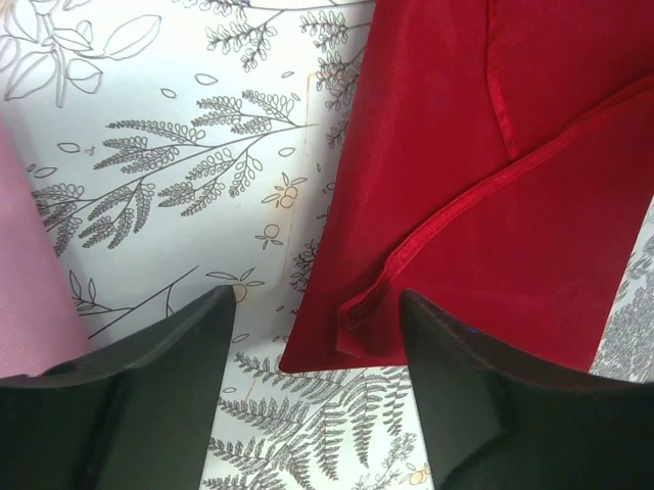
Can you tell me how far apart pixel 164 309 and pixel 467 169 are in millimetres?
143

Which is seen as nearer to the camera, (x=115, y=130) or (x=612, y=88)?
(x=115, y=130)

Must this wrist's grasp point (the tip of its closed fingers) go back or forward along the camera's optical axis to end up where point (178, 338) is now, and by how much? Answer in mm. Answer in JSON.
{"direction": "back", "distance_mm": 55}

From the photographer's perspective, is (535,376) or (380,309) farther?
(380,309)

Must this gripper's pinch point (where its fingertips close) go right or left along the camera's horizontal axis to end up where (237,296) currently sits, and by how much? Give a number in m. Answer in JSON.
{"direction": "left", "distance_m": 0.030}

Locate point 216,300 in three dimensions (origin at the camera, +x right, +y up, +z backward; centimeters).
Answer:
(-3.3, -1.7, -12.7)

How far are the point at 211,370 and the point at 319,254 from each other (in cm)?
5.5

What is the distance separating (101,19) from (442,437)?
0.149m

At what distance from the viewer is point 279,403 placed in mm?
175

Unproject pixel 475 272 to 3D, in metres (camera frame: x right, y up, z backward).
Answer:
(0.077, -0.012, -0.198)

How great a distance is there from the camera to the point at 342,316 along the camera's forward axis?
0.506ft

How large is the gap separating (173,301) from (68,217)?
1.72 inches

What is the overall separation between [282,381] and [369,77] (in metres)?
0.126

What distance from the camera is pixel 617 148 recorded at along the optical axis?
225mm

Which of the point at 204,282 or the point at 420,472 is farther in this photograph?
the point at 420,472

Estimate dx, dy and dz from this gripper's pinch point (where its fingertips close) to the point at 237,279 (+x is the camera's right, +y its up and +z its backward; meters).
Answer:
(-0.030, 0.006, -0.004)

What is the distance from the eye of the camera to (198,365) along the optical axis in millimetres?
108

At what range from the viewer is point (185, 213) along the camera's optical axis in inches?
5.50

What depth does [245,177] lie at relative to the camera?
0.146 metres

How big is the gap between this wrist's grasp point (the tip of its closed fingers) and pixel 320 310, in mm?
6

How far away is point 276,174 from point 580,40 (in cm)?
17.3

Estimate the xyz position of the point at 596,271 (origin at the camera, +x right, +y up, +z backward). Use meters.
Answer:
(0.167, -0.013, -0.239)

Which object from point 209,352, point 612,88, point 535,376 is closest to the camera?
point 535,376

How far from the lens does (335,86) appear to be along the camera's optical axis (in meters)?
0.153

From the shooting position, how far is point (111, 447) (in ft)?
0.208

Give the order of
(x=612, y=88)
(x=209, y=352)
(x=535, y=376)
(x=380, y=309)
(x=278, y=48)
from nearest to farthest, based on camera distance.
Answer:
(x=535, y=376), (x=209, y=352), (x=278, y=48), (x=380, y=309), (x=612, y=88)

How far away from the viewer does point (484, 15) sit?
0.163 meters
